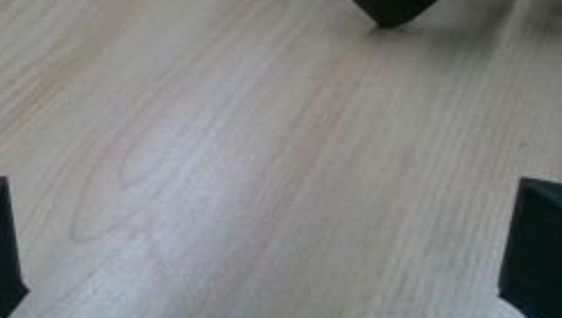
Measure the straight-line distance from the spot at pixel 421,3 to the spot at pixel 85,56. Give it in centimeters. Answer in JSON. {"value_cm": 12.0}
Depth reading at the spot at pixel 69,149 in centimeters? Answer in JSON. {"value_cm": 14.9}
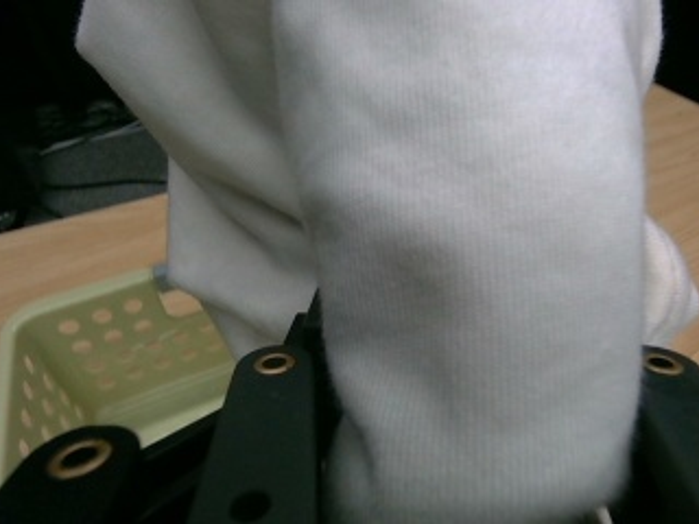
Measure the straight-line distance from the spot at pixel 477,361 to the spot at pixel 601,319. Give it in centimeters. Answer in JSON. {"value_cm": 1.6}
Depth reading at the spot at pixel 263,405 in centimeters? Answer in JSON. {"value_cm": 6.9}
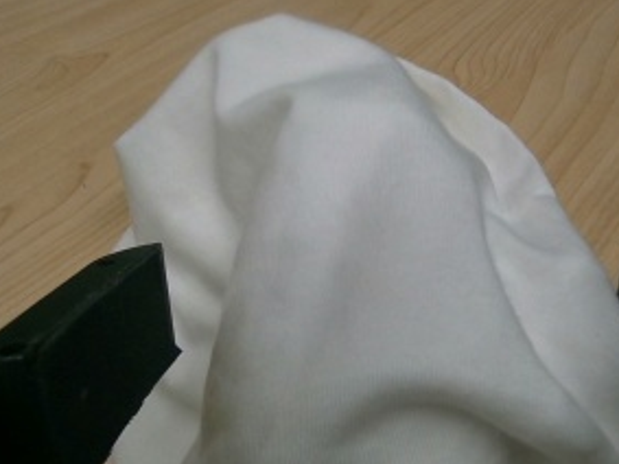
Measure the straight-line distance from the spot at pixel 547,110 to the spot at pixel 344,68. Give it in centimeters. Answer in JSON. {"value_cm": 13.9}
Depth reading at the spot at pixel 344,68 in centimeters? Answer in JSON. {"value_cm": 13.4}
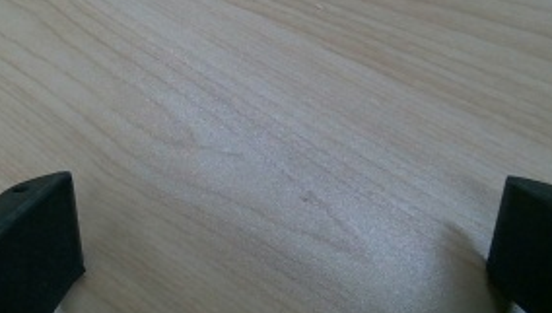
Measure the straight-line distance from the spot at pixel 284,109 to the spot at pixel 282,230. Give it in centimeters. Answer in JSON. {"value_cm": 3.4}
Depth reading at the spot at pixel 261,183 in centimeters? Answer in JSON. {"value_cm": 10.6}
